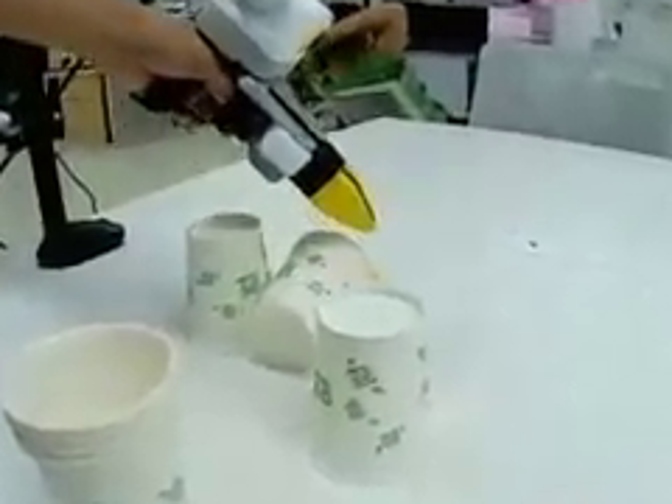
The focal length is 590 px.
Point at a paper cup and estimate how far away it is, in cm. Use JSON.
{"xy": [323, 264], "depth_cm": 39.2}
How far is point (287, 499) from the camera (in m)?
0.281
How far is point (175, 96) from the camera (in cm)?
39.9
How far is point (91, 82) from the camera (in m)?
4.668
